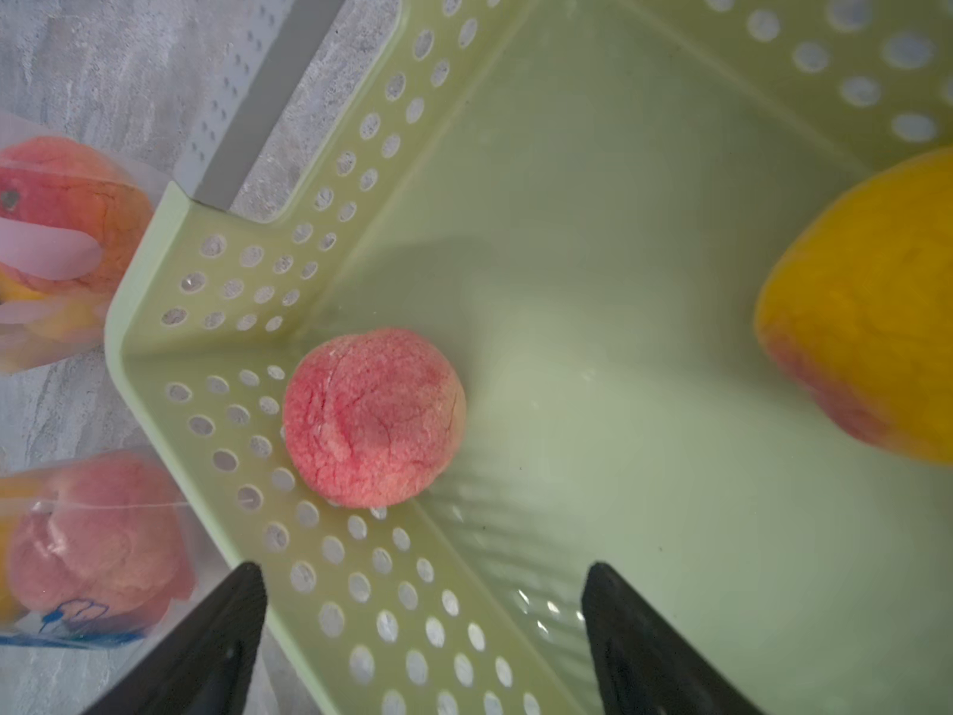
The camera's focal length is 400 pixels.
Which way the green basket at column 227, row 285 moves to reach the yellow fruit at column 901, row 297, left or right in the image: right.
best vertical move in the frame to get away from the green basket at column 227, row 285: down
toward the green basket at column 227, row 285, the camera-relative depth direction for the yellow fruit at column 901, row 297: farther
